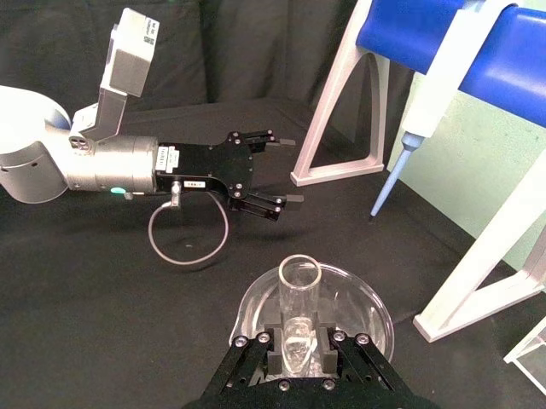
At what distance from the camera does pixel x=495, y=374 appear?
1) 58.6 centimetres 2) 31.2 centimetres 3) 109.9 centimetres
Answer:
2
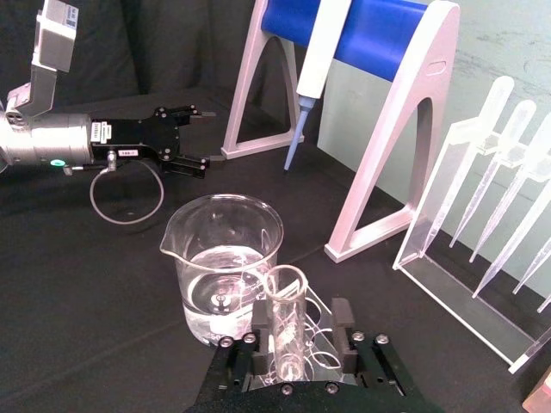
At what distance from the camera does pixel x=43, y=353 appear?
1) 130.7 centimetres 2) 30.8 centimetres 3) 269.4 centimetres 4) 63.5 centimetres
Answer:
2
